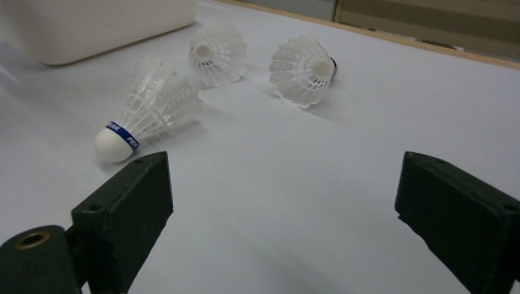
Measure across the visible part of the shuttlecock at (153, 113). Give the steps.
Actual span: about 7.1 cm
Edge pixels: (128, 157), (178, 72)
Span in the image = sqrt((178 - 128)^2 + (157 - 72)^2) = 99 px
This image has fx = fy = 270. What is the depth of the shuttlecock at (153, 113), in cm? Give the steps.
Distance = focal length * actual span / span in the image = 270 * 7.1 / 99 = 19.4 cm
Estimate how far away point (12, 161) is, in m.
0.195
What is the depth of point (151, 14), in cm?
36.4
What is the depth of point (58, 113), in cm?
24.2
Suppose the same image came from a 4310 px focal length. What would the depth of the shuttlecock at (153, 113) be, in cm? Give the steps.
Distance = focal length * actual span / span in the image = 4310 * 7.1 / 99 = 309.1 cm
